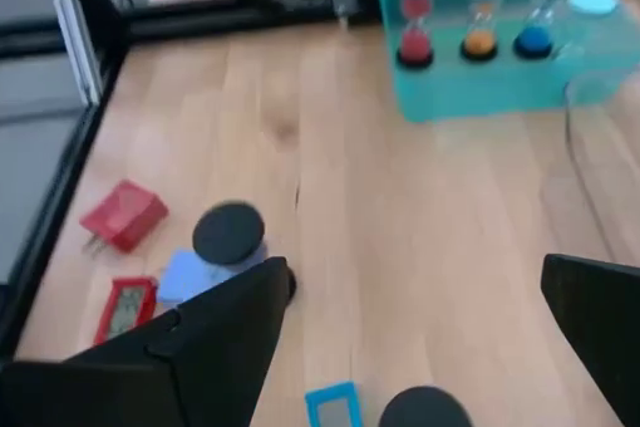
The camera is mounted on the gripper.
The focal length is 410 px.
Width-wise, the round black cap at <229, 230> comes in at 0.046 m.
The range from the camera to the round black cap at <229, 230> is 0.265 m.
